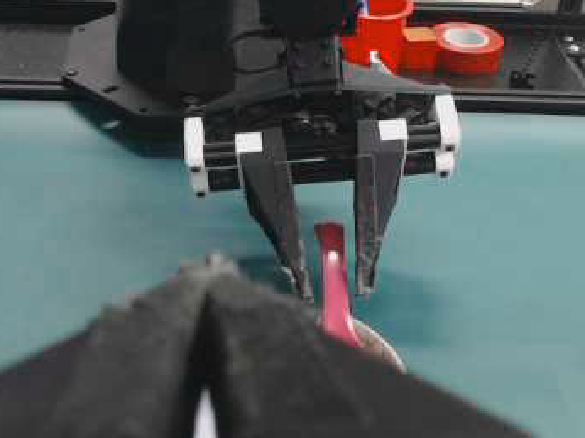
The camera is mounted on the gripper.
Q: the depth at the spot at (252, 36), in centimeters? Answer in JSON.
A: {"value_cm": 54.7}
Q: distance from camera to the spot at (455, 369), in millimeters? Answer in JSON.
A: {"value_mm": 537}
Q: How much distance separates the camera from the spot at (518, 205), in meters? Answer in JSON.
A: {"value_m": 0.666}
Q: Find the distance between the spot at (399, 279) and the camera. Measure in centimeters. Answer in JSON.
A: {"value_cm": 59.6}
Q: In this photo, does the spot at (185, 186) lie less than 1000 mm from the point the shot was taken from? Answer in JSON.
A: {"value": true}
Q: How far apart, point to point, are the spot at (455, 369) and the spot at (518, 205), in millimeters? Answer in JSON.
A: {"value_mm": 163}
